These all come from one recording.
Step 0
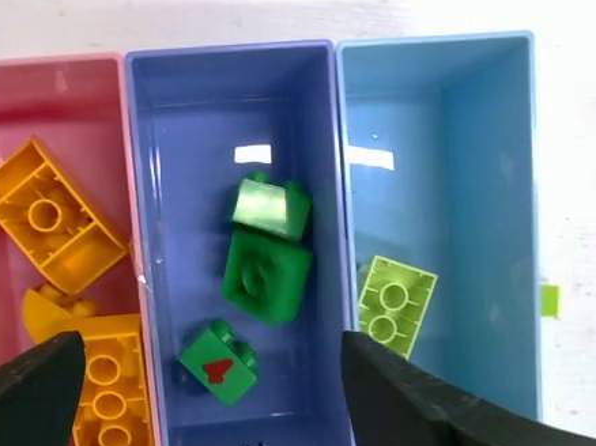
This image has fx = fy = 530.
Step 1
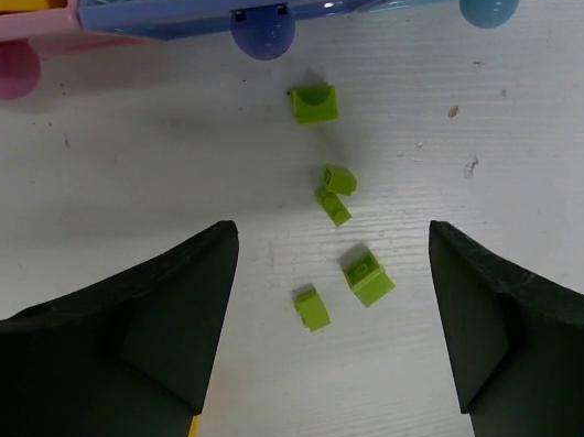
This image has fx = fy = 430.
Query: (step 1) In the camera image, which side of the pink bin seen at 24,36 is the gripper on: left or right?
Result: Right.
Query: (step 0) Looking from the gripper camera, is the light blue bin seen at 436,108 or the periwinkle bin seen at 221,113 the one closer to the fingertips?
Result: The periwinkle bin.
